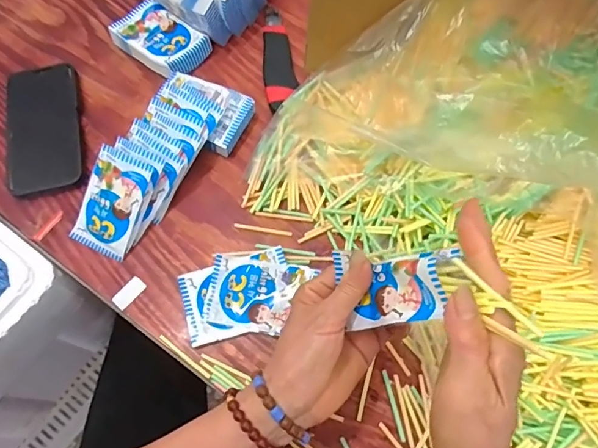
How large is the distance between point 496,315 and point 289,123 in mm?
322

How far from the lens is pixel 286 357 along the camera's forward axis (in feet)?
1.07

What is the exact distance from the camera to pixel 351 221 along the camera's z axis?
1.576 feet

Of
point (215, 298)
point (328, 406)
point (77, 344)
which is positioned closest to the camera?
point (328, 406)

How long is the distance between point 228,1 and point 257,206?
0.818 feet

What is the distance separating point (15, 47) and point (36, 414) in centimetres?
45.5

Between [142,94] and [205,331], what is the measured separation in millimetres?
297

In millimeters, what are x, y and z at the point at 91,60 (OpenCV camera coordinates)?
(-259, -203, 575)

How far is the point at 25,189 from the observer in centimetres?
49.8

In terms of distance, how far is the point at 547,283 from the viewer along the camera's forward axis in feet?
1.36

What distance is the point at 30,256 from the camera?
18.10 inches

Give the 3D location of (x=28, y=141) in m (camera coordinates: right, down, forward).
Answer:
(-0.297, -0.091, 0.508)

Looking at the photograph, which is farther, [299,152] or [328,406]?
[299,152]

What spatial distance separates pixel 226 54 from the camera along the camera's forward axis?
22.93 inches

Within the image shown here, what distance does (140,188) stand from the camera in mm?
461

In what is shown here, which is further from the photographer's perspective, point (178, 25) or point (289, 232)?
point (178, 25)

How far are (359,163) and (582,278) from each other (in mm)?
230

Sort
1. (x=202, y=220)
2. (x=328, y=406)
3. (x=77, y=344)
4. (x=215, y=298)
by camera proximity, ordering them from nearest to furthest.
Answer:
(x=328, y=406)
(x=215, y=298)
(x=202, y=220)
(x=77, y=344)

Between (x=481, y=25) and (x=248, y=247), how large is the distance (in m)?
0.32

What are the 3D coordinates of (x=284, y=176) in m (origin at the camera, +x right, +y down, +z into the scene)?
(-0.016, -0.051, 0.501)

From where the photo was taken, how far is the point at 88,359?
0.59m

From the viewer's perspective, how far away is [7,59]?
58.1cm

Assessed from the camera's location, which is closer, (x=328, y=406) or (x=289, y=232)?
(x=328, y=406)
